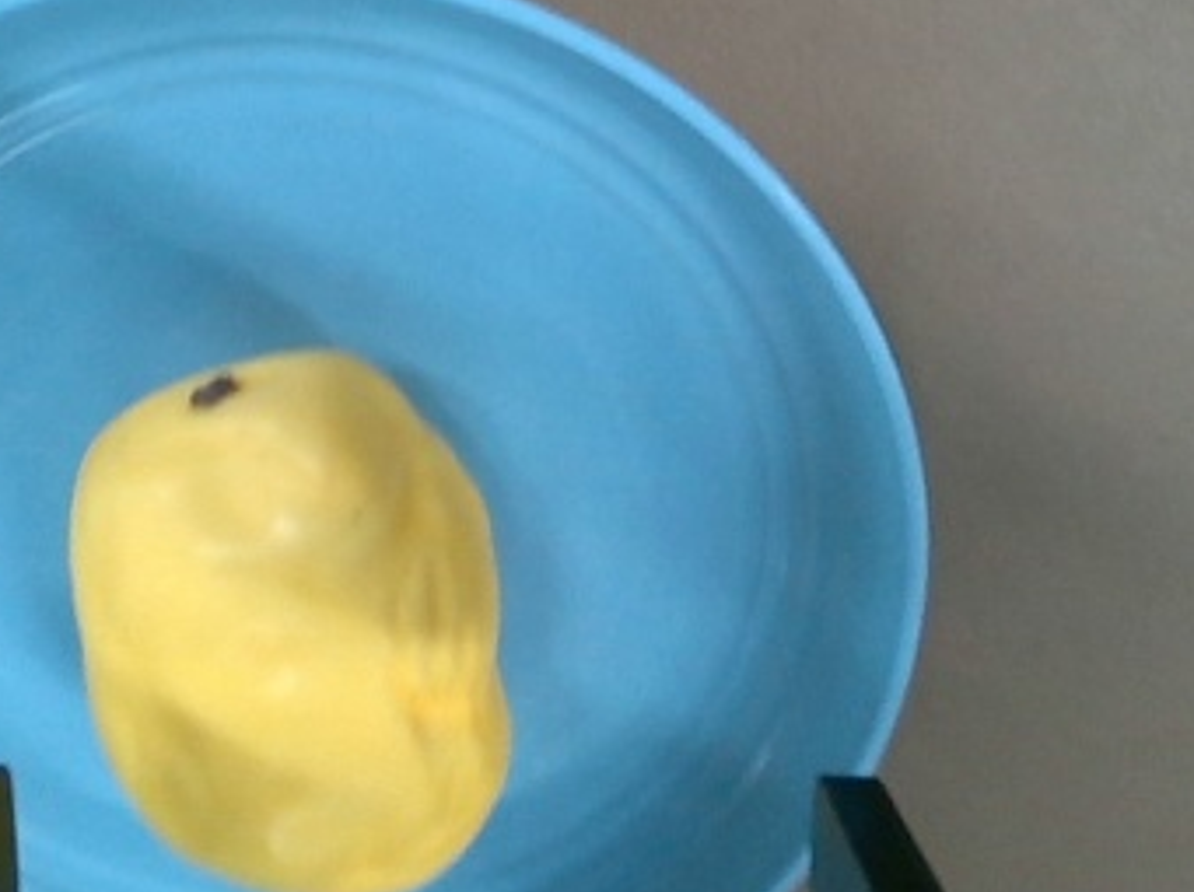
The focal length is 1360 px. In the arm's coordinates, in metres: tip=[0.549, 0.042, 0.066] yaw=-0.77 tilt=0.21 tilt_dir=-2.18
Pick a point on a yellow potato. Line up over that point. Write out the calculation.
Yellow potato: at (285, 585)
Spot straight below the gripper: (429, 711)
Error right in the image ≈ -0.018 m
Error up in the image ≈ 0.020 m
Image right, in the arm's axes = (cos(yaw), sin(yaw)) = (cos(-0.77), sin(-0.77)) = (0.718, -0.696)
Image up, in the arm's axes = (-sin(yaw), cos(yaw)) = (0.696, 0.718)
Move = error right × image right + error up × image up = -0.018 × (0.718, -0.696) + 0.020 × (0.696, 0.718) = (0.001, 0.027) m
New position = tip + move = (0.549, 0.042) + (0.001, 0.027) = (0.550, 0.069) m
Length of the move = √(0.001² + 0.027²) = 0.027 m
Lined up already (within 0.02 m)? 0.027 ≥ 0.02, so no
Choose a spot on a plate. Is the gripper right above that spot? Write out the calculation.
Plate: at (113, 176)
Spot straight below the gripper: (429, 711)
Error right in the image ≈ -0.046 m
Error up in the image ≈ 0.064 m
Image right, in the arm's axes = (cos(yaw), sin(yaw)) = (cos(-0.77), sin(-0.77)) = (0.718, -0.696)
Image up, in the arm's axes = (-sin(yaw), cos(yaw)) = (0.696, 0.718)
Move = error right × image right + error up × image up = -0.046 × (0.718, -0.696) + 0.064 × (0.696, 0.718) = (0.012, 0.078) m
New position = tip + move = (0.549, 0.042) + (0.012, 0.078) = (0.561, 0.120) m
Length of the move = √(0.012² + 0.078²) = 0.079 m
Lined up (within 0.02 m)? 0.079 ≥ 0.02, so no
